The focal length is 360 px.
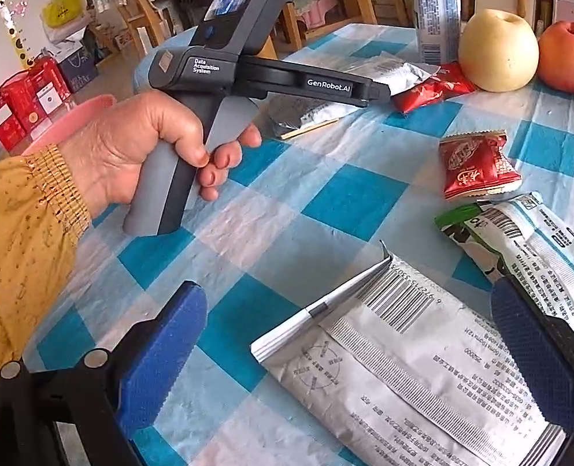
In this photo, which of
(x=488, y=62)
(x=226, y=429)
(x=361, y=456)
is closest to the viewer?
(x=361, y=456)

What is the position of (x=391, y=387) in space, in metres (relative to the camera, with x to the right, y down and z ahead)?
(0.042, 0.069, 0.140)

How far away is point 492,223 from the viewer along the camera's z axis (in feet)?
0.543

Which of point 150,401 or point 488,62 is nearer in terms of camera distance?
point 150,401

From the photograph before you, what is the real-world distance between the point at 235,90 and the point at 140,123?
0.207 ft

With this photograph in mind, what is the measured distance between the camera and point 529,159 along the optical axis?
0.698 ft

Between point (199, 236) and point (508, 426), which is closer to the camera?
point (508, 426)

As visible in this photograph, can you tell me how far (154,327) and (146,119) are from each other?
149 millimetres

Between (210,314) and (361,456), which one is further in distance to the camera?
(210,314)

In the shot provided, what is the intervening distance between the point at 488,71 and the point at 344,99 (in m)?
0.157

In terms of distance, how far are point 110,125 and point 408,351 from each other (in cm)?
20.9

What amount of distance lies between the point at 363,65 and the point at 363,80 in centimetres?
10.7

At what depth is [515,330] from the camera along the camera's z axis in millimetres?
86

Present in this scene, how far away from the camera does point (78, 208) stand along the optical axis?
20.0cm

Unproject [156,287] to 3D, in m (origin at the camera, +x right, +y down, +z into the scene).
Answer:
(-0.094, 0.041, 0.241)

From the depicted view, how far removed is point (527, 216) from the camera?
160 millimetres

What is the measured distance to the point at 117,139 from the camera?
198 mm

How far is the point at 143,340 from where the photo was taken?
8.7cm

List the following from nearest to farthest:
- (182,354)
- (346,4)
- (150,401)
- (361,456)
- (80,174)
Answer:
(150,401) → (182,354) → (361,456) → (80,174) → (346,4)

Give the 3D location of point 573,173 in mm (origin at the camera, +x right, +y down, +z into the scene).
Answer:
(204, -37, 191)

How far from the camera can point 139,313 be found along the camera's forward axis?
0.755ft

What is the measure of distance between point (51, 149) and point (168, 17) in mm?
1750

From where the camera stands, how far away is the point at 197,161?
8.84 inches
